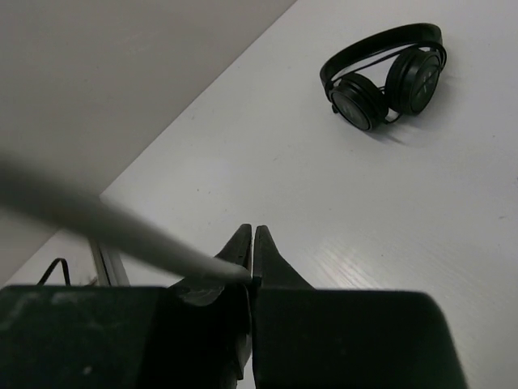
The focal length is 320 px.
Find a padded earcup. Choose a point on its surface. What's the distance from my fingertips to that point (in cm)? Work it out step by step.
Where the fingertips would meet: at (253, 233), depth: about 14.9 cm
Padded earcup: at (358, 81), depth: about 34.8 cm
Ahead = object depth - fingertip depth = 34.8 - 14.9 = 19.9 cm
Right of the fingertips: about 10.8 cm
Down from the fingertips: about -14.1 cm
Distance = sqrt(ahead^2 + right^2 + down^2) = sqrt(19.9^2 + 10.8^2 + (-14.1)^2) = 26.7 cm
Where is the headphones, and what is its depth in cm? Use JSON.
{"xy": [364, 103], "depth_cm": 34.4}
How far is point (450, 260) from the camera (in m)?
0.270
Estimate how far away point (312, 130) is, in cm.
43.4
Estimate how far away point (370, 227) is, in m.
0.321
